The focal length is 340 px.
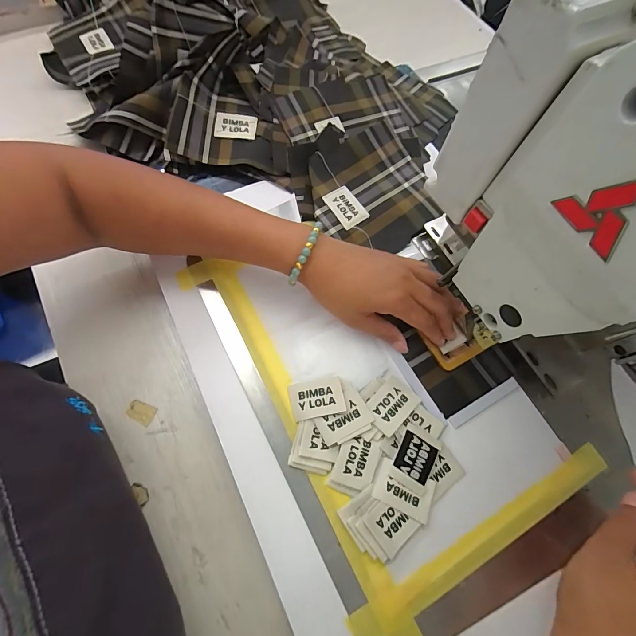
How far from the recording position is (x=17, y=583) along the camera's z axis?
16.7cm

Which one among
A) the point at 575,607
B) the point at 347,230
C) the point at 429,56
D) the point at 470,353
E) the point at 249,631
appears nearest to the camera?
the point at 575,607

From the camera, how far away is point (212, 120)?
16.01 inches

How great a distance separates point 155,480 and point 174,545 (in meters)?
0.054

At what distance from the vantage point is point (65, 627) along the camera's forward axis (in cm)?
14.9

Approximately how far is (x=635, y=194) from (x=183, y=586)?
379 mm

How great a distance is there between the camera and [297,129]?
42.0cm

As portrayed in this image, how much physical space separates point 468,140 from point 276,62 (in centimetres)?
36.4

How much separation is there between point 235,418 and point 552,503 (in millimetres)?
292

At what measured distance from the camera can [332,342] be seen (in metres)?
0.334

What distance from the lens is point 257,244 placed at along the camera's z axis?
0.295 meters

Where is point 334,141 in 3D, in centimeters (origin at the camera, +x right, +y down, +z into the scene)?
(2.0, -21.1, 40.3)

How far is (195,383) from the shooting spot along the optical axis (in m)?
0.327

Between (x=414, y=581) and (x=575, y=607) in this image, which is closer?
(x=575, y=607)

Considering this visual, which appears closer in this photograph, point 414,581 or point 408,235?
point 414,581

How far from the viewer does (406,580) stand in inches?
10.43

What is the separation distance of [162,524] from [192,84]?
17.67 inches

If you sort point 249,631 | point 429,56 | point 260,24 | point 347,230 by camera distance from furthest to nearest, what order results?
point 429,56
point 260,24
point 347,230
point 249,631

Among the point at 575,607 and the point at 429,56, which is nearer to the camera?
the point at 575,607

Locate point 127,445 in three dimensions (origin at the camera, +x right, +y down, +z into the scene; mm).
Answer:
(-170, 114, 303)

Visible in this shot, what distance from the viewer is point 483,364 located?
1.160ft

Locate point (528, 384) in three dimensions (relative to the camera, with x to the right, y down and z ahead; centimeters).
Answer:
(21.0, 6.7, 33.7)

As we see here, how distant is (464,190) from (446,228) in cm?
16.0
